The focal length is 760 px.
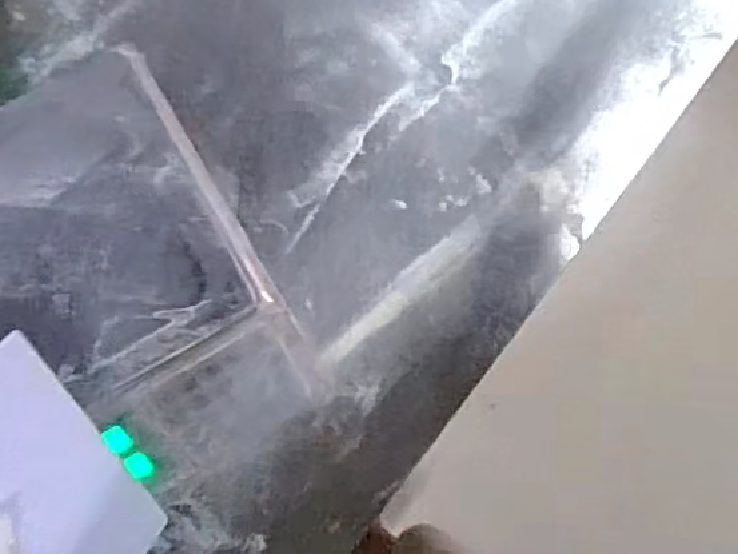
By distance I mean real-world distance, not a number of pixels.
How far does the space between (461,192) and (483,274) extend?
77 millimetres

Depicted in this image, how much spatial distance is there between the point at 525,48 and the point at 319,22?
0.624ft

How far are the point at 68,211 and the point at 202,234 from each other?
0.10 metres

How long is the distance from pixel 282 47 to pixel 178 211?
22.1 cm

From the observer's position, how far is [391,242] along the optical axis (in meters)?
0.70

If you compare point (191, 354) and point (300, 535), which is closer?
point (191, 354)

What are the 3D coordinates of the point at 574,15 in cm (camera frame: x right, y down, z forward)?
(18.7, -24.0, 72.7)

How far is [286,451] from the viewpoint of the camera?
2.173ft

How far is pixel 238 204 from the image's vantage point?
0.68 m

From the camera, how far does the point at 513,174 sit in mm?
706

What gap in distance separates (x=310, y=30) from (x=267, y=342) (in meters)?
0.30

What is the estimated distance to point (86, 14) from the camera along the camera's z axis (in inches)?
26.98

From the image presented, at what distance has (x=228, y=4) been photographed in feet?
2.27

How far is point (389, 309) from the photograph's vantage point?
2.255 feet

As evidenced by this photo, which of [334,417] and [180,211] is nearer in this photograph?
[180,211]

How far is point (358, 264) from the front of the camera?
0.69 metres

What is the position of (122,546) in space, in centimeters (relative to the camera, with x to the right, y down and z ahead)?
(-17.3, 18.8, 50.6)

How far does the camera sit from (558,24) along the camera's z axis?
72.5 cm

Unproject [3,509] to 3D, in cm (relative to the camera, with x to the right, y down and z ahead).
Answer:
(-21.9, 13.9, 43.1)

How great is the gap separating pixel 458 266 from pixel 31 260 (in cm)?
36.3

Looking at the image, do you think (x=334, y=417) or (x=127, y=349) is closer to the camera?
(x=127, y=349)
